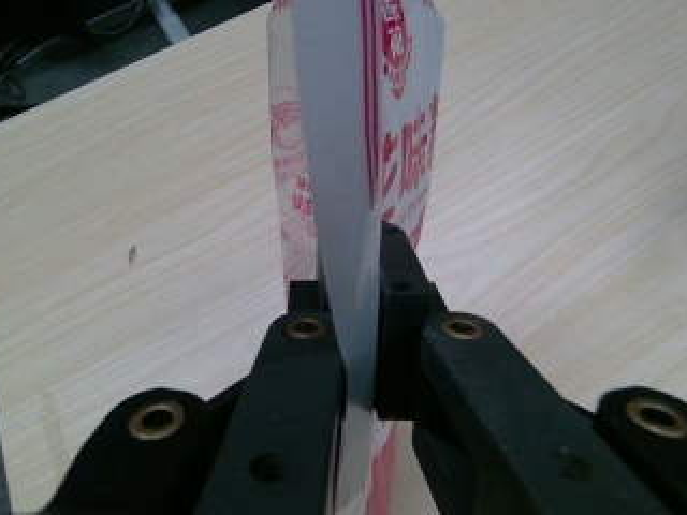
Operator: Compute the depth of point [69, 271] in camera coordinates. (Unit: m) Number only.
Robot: 0.324
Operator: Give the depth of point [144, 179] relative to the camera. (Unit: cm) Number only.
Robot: 36.4
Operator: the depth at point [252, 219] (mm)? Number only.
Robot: 333
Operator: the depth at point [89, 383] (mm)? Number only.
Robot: 280
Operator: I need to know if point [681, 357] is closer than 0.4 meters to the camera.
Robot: yes
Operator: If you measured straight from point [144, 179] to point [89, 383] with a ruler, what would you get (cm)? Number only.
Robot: 16.3
